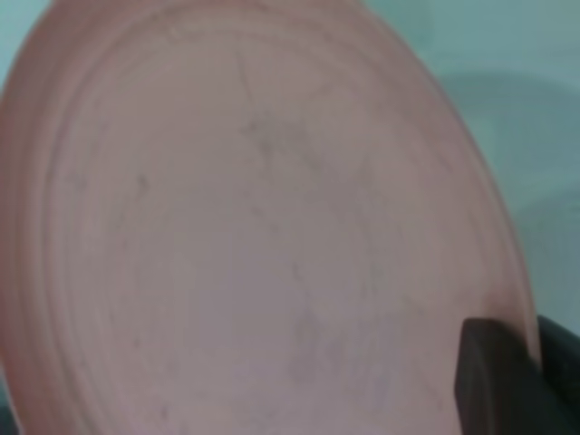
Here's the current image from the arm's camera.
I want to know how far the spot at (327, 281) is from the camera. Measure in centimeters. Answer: The distance from the camera to the spot at (327, 281) is 14.8 centimeters.
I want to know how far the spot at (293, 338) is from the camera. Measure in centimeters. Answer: The distance from the camera to the spot at (293, 338) is 15.5 centimeters.
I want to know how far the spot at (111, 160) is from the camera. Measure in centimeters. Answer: The distance from the camera to the spot at (111, 160) is 18.4 centimeters.
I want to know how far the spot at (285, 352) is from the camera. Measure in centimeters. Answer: The distance from the camera to the spot at (285, 352) is 15.7 centimeters.
